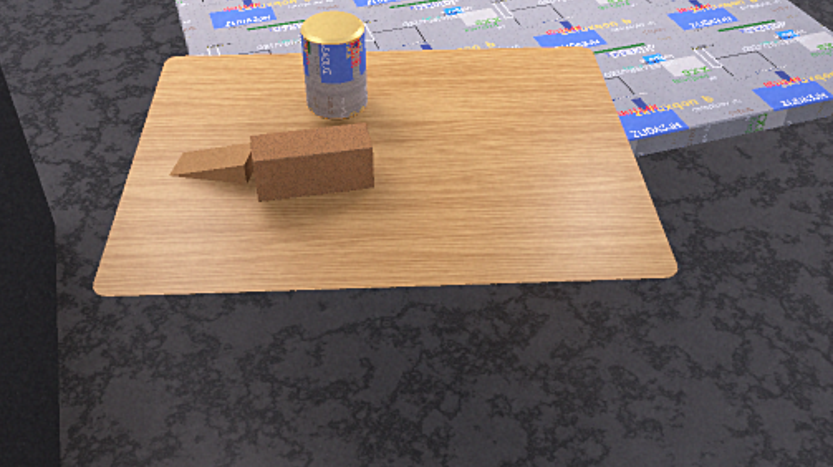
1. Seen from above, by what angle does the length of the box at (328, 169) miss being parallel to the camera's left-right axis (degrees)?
About 11°
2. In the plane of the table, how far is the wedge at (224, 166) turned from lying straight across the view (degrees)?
About 10°
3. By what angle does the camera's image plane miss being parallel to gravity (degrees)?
About 42°
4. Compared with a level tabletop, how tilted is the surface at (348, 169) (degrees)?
About 90°
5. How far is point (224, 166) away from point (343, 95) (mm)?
About 169 mm
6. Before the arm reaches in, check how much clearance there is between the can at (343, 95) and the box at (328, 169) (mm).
About 84 mm
